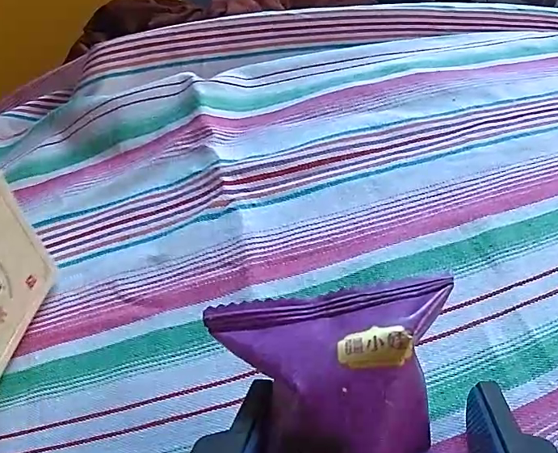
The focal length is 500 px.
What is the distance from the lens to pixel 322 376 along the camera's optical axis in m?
0.094

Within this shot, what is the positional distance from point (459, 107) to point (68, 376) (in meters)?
0.205

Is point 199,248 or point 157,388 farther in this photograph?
point 199,248

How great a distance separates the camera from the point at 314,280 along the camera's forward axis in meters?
0.161

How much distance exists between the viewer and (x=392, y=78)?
0.832 feet

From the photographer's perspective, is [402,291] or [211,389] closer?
[402,291]

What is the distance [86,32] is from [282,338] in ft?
1.644

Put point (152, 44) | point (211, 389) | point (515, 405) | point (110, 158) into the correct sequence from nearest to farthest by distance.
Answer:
point (515, 405)
point (211, 389)
point (110, 158)
point (152, 44)

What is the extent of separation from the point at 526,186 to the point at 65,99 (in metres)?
0.281

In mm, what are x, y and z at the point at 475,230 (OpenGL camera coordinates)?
(68, -1, -165)

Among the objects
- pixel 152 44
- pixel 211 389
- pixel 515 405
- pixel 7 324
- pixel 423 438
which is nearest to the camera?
pixel 423 438

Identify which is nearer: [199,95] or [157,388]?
[157,388]

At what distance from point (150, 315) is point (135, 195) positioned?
7.0cm

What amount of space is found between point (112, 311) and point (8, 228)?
49 mm

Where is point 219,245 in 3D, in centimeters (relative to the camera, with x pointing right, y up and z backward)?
(-2.2, -0.7, -18.1)

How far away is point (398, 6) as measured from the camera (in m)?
0.326

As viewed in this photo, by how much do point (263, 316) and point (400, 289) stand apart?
0.030 m

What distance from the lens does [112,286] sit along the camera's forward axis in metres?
0.176

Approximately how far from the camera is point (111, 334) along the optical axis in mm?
160

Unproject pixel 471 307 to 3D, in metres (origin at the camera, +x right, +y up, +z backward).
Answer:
(0.058, -0.025, -0.142)

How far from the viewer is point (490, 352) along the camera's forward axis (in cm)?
12.9

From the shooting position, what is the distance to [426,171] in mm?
193

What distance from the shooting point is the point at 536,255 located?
15.1cm
